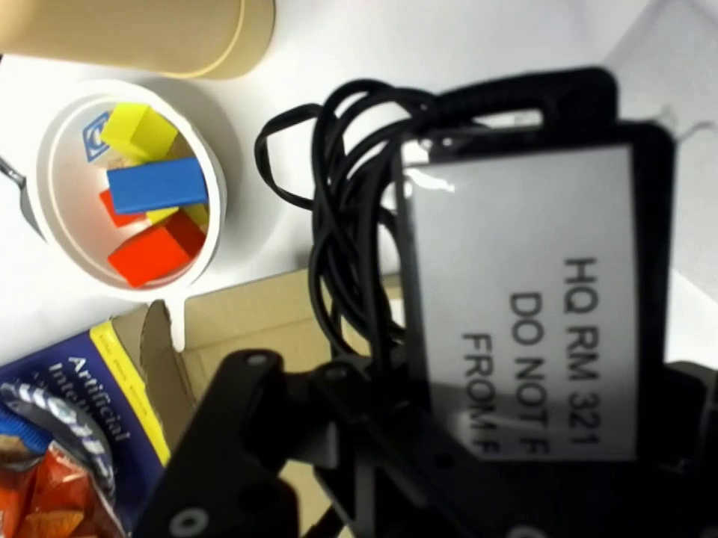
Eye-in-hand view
i need the depth for the spot at pixel column 13, row 509
(in centimetres) Roughly is fine. Tell me briefly.
Answer:
About 41 cm.
Which is the closer of the two, the black power adapter at column 526, row 285 or the spot at pixel column 99, row 427? Tell me briefly.
Answer:
Closer: the black power adapter at column 526, row 285
Camera distance of the spot at pixel column 255, row 362? (in centimetres) Roughly is fine. Tell me briefly.
Answer:
Approximately 12 cm.
Is the camera closer to the spot at pixel column 592, row 220 than to the spot at pixel column 323, row 371? (yes/no)
Answer:
yes
Guess how far the spot at pixel column 346, row 386 is from the lens. (in centimetres) Roughly is fine. Answer in a sentence.
Answer:
Its depth is about 12 cm.
Tell me how far into the scene the spot at pixel column 616, row 183 sits, measured from the camera. (in centimetres) Roughly is fine. Tell me briefly.
Answer:
Maybe 10 cm.
